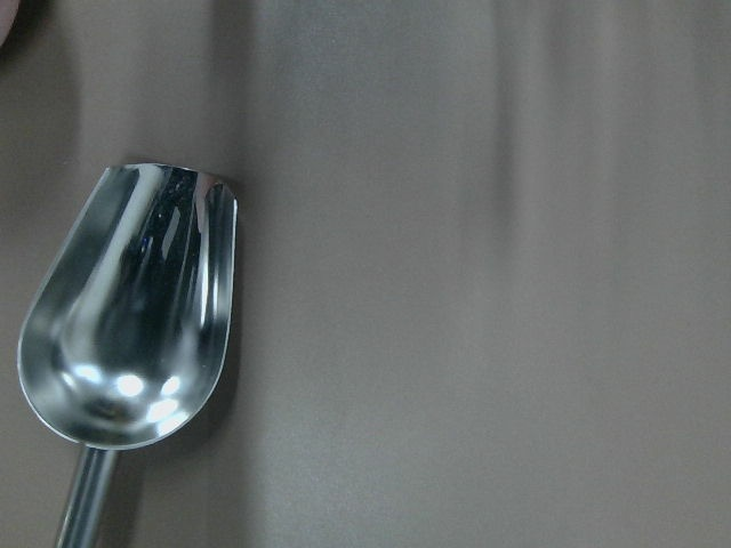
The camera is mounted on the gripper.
Give a pixel on a metal scoop, and its distance along the optical axis in inches.
(127, 321), 10.5 in

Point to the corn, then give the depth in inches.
I can't see the corn here.

